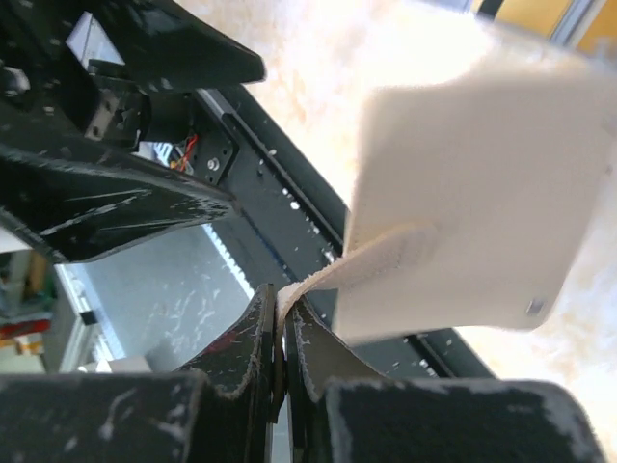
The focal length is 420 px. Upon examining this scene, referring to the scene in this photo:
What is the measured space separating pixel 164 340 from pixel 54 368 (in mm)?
3543

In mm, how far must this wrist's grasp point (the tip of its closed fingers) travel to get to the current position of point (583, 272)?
213

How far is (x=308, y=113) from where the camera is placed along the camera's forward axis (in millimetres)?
391

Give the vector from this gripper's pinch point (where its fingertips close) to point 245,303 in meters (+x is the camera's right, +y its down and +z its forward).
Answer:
(-0.063, 0.060, 0.322)

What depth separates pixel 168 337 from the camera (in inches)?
23.17

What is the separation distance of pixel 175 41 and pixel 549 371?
1.005 feet

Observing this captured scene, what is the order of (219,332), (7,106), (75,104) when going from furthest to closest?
(219,332) > (75,104) > (7,106)

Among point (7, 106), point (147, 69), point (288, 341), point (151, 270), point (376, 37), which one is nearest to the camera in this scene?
point (288, 341)

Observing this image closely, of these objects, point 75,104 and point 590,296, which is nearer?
point 75,104

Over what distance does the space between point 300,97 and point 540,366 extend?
29.4cm

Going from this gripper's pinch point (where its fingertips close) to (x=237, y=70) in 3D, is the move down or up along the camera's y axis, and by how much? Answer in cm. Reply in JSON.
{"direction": "up", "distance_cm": 10.8}

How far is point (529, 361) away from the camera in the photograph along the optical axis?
0.945 ft

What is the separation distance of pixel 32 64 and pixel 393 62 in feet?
0.81

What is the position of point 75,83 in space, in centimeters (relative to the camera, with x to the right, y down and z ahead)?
(-11.9, -7.6, 20.8)

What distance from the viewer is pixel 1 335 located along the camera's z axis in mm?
3214

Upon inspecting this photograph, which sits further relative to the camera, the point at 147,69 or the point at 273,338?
the point at 147,69

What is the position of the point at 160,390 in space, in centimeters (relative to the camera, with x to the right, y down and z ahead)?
(-1.2, 1.2, 3.2)

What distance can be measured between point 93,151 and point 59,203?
0.03 meters

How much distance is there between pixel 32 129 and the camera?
0.442 ft

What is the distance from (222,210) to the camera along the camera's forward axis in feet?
0.56

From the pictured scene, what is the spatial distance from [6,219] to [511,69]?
0.962 feet

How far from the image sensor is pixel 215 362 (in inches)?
3.11

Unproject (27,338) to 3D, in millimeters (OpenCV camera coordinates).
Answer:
(-2385, 904, 3411)

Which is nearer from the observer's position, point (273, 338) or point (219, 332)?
point (273, 338)

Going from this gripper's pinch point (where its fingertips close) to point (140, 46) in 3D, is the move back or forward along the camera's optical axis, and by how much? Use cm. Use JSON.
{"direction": "forward", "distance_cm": 6.7}

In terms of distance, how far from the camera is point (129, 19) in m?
0.20

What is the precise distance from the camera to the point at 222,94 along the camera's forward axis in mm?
477
